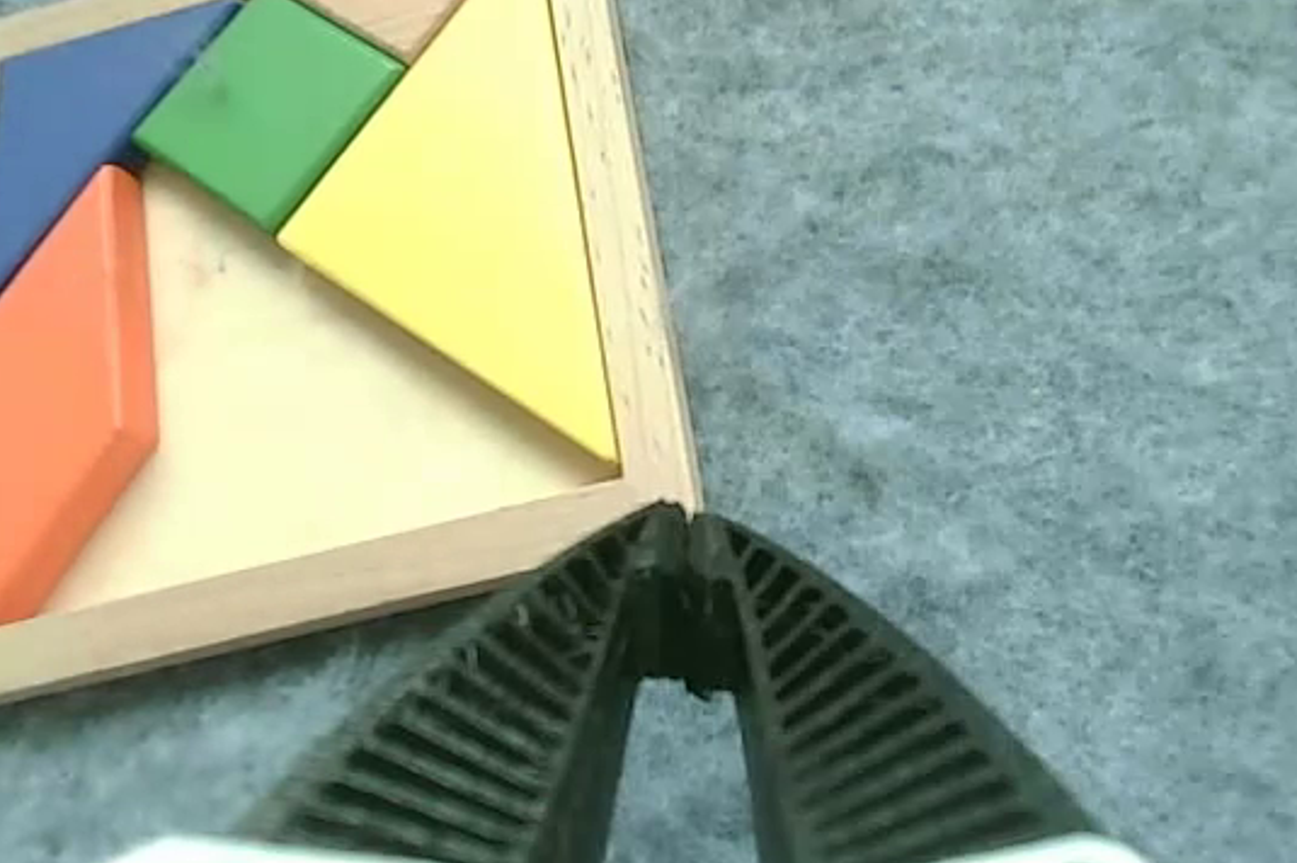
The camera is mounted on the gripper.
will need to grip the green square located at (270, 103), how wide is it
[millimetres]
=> 34
